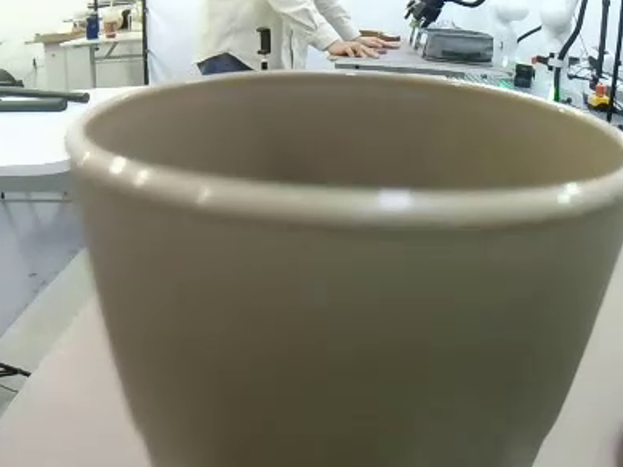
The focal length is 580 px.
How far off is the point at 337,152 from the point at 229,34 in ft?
6.50

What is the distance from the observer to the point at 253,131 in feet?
0.35

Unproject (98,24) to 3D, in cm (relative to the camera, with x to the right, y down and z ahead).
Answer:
(-126.3, -124.9, 313.8)

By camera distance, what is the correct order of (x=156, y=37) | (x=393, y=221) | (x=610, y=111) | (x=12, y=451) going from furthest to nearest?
(x=156, y=37)
(x=610, y=111)
(x=12, y=451)
(x=393, y=221)

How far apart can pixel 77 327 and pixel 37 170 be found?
1.437 feet

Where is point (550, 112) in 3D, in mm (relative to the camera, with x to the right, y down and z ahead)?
(40, -21, 91)

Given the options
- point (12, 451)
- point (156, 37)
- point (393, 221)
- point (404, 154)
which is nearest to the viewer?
point (393, 221)

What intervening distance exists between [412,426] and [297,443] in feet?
0.04

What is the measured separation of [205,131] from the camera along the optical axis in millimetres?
102

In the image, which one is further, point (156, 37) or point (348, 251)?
point (156, 37)

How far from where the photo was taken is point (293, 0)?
5.816 ft

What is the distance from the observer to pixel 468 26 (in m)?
2.17

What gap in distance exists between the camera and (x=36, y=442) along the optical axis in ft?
0.75

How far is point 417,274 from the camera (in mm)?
54

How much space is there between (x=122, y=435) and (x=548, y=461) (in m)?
0.19

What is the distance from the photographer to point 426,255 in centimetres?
5.3

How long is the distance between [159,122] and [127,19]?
392.1 centimetres

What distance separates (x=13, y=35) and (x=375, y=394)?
188.86 inches

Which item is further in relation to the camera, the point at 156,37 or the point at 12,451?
the point at 156,37

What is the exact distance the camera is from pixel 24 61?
3.99 m

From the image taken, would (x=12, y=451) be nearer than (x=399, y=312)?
No

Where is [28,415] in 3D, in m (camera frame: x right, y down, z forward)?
(-0.137, 0.083, 0.245)

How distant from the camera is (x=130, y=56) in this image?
3.18 m
